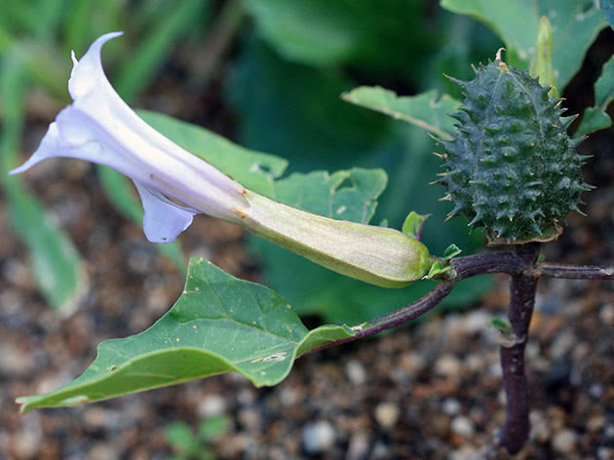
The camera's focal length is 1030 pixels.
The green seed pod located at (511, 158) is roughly 29 mm across.
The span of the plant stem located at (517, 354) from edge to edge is 5 mm.
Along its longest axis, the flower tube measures 80 mm.
